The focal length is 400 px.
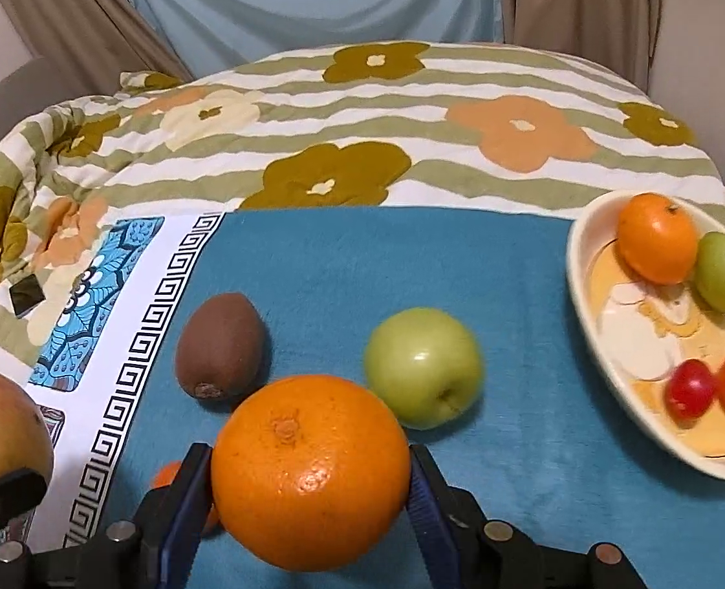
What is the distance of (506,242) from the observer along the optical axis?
0.848 feet

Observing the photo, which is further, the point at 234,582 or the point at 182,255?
the point at 182,255

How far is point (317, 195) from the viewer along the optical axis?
0.618 m

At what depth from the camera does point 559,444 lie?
0.170 m

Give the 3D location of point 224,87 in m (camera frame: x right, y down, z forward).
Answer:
(-0.356, -0.595, 0.959)

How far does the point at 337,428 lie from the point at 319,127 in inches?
30.13

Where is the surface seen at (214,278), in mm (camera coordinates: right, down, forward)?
(-105, -13, 271)

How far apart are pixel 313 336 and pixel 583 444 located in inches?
6.36

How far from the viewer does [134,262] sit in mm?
296

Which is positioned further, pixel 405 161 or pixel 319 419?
pixel 405 161

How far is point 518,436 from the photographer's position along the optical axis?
177mm

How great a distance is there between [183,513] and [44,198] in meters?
1.007

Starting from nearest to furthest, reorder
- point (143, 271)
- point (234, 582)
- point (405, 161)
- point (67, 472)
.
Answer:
1. point (234, 582)
2. point (67, 472)
3. point (143, 271)
4. point (405, 161)

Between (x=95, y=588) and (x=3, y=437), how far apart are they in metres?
0.108

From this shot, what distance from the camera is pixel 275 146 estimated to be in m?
0.739

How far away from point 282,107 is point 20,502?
0.927 m

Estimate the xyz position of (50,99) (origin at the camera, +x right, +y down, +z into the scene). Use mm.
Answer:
(-1123, -814, 1029)

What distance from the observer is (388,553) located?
150mm

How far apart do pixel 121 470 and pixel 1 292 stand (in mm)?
779

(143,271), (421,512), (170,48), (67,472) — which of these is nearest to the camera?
(421,512)

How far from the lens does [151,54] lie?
1.196 metres

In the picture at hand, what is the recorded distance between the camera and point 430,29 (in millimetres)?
1198
